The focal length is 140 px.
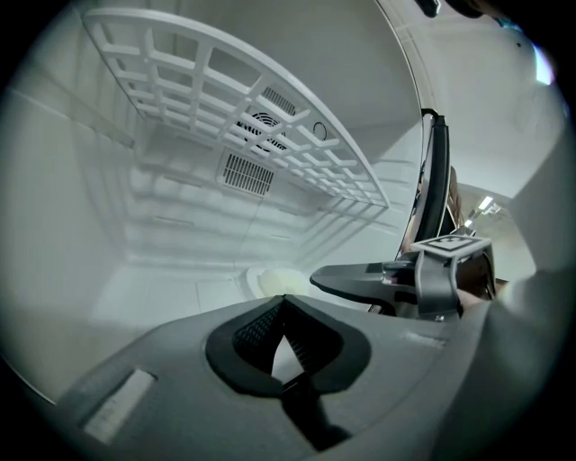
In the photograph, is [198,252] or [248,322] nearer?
[248,322]

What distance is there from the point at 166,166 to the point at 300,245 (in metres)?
0.312

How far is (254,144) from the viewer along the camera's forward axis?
14.2cm

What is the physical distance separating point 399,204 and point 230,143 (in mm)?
279

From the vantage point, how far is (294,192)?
0.950 ft

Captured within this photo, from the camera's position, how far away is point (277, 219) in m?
0.285

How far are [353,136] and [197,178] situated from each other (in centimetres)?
33.2

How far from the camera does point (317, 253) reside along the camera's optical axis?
303 mm

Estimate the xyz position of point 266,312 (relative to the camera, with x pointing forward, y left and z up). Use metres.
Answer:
(0.080, 0.013, -0.055)

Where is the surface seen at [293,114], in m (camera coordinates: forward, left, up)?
(0.226, -0.015, 0.229)

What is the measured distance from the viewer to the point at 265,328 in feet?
0.258

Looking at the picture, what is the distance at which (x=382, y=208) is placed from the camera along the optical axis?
213mm

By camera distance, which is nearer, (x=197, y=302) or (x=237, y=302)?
(x=197, y=302)

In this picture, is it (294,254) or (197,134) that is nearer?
(197,134)

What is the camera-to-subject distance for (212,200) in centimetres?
20.0

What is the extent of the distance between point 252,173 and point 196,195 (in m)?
0.100

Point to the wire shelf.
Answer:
[252, 118]

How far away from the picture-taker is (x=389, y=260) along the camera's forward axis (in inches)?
7.71
